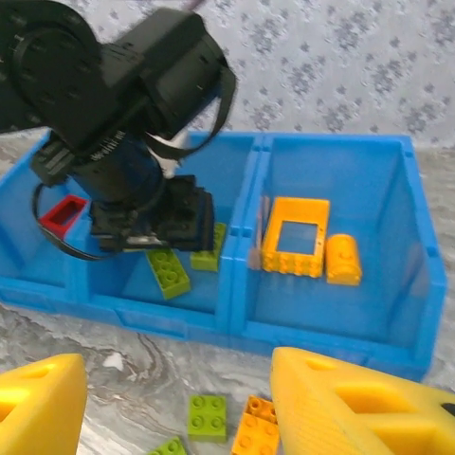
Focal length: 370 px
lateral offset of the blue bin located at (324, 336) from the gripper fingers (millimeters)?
123 right
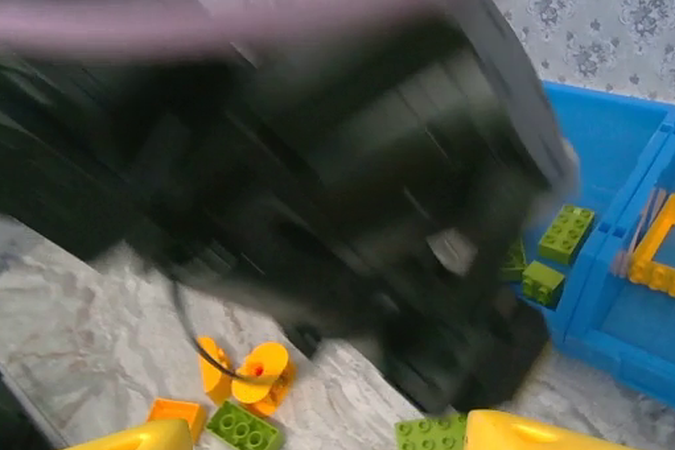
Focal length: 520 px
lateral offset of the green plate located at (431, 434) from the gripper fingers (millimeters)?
89 right
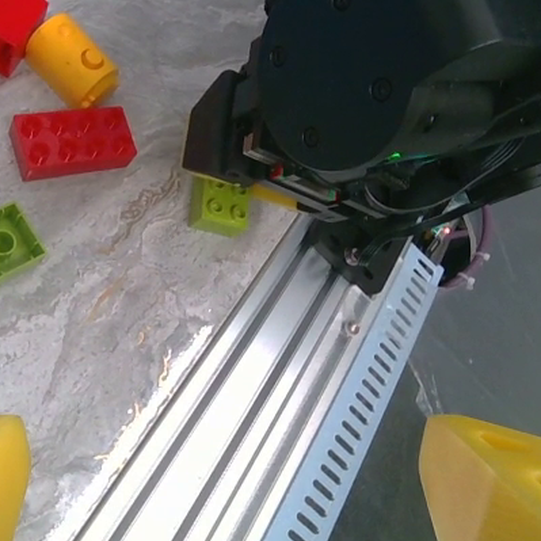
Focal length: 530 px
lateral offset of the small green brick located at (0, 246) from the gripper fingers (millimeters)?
110 left
